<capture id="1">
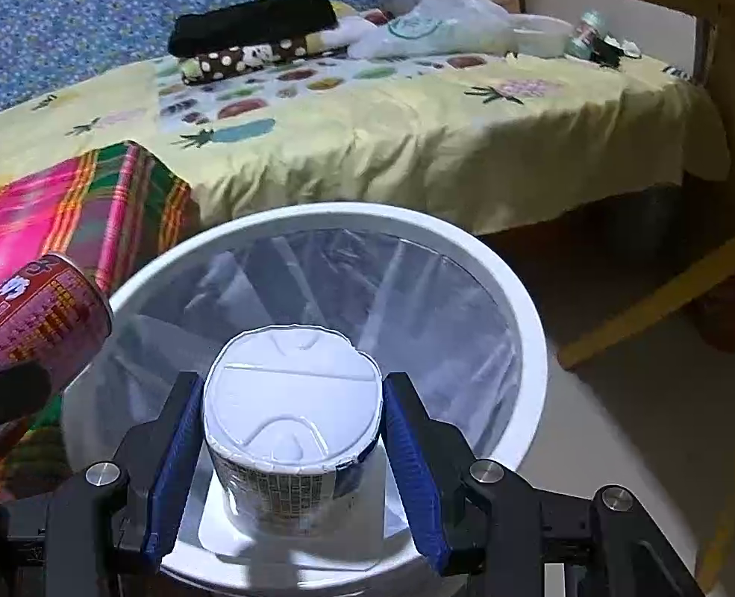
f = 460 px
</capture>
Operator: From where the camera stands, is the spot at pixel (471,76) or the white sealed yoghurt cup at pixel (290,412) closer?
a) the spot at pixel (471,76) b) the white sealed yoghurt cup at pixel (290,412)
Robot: b) the white sealed yoghurt cup at pixel (290,412)
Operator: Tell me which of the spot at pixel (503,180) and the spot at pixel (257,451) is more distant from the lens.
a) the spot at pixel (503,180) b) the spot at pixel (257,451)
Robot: a) the spot at pixel (503,180)
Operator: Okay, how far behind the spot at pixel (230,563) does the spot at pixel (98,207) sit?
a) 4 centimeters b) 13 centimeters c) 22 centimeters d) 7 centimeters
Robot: c) 22 centimeters
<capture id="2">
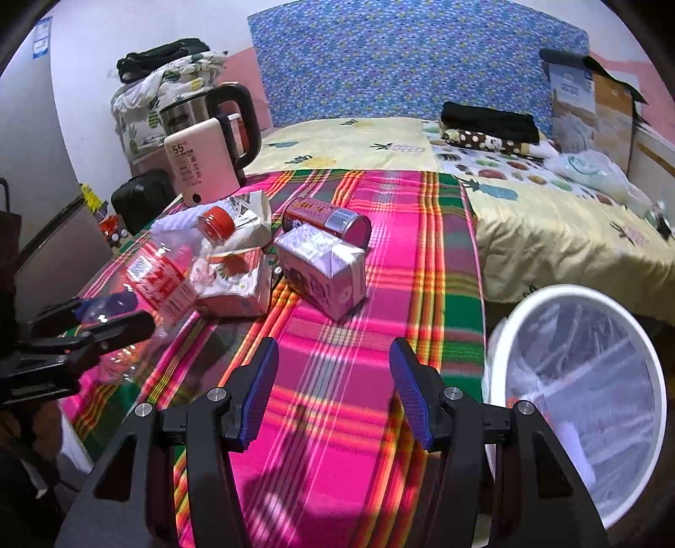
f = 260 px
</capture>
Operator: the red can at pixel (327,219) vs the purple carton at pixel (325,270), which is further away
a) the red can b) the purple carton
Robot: a) the red can
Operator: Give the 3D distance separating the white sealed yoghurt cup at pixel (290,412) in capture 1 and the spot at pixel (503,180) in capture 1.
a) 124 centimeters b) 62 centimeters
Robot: b) 62 centimeters
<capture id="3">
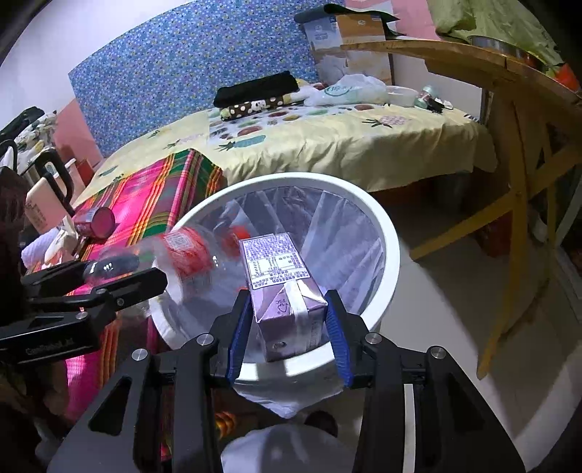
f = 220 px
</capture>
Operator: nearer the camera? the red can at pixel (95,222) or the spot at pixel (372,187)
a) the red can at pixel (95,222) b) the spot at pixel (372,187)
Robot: a) the red can at pixel (95,222)
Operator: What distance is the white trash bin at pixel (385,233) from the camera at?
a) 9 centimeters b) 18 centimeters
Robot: b) 18 centimeters
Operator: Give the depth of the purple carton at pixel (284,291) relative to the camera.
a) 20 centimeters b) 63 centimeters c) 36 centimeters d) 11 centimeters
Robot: d) 11 centimeters
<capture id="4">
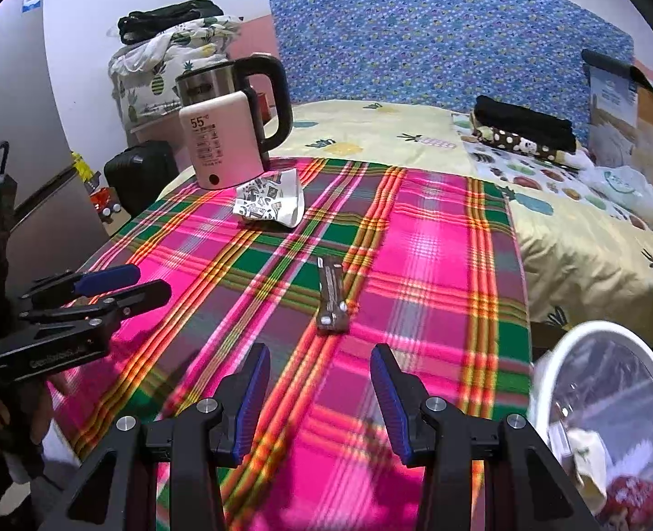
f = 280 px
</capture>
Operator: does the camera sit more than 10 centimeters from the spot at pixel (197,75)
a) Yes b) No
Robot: a) Yes
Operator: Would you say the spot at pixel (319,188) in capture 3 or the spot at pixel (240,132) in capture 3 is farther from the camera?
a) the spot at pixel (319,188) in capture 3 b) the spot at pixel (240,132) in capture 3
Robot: b) the spot at pixel (240,132) in capture 3
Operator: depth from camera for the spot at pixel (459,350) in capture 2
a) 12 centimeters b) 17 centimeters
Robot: b) 17 centimeters
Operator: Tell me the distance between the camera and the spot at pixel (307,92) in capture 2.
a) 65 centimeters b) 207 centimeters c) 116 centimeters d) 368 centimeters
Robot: c) 116 centimeters
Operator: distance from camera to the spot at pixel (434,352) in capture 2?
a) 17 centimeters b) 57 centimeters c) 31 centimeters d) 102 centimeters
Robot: a) 17 centimeters
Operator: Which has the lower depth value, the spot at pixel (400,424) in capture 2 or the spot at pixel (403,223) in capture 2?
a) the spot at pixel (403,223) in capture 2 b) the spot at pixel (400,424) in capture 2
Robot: b) the spot at pixel (400,424) in capture 2
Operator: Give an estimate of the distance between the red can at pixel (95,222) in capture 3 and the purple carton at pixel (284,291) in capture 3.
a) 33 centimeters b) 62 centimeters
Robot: a) 33 centimeters
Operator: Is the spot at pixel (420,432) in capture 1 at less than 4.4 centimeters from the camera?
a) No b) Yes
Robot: a) No
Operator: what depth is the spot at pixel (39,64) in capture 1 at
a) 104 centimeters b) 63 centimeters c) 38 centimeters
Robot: a) 104 centimeters
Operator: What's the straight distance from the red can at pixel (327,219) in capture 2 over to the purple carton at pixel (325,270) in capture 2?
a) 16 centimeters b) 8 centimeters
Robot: b) 8 centimeters
